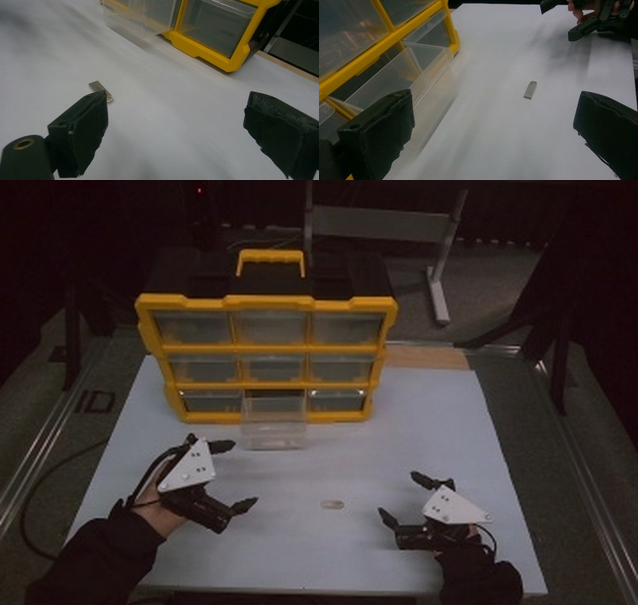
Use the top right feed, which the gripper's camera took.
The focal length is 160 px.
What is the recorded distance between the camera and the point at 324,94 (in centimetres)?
17.5

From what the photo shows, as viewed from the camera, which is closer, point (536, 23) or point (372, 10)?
point (372, 10)

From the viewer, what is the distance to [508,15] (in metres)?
0.486

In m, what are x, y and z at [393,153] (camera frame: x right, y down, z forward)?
(-0.037, 0.028, 0.070)

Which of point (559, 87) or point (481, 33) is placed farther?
point (481, 33)

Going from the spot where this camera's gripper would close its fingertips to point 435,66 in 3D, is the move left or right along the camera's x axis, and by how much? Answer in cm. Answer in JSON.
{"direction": "left", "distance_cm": 6.1}

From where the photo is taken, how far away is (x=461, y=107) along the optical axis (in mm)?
276

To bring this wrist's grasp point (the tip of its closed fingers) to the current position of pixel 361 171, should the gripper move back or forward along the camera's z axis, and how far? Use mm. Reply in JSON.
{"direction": "back", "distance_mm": 57}

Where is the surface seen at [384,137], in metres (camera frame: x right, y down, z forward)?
(-0.037, 0.019, 0.065)

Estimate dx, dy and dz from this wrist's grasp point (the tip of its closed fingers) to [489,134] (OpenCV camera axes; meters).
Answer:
(0.007, 0.056, 0.120)

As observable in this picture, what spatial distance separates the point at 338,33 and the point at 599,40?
0.438m

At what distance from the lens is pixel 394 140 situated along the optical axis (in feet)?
0.233

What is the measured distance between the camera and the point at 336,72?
0.186 metres

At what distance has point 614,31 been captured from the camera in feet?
1.103

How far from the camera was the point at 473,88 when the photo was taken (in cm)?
30.1

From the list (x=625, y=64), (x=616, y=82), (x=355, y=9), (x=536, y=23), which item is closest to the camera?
(x=355, y=9)

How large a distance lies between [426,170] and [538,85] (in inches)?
8.55

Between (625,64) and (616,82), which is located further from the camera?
(625,64)

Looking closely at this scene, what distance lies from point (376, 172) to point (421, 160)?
0.592ft

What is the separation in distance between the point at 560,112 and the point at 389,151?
0.766 ft

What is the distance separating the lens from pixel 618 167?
0.067 m

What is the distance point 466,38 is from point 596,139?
400 mm

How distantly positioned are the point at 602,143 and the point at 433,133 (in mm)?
220

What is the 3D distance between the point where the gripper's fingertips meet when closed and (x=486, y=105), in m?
0.158

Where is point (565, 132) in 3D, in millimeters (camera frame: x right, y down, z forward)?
(116, 58, 218)

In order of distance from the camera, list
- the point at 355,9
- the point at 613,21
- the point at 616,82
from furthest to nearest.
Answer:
the point at 616,82 → the point at 613,21 → the point at 355,9

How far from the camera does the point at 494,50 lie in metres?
0.375
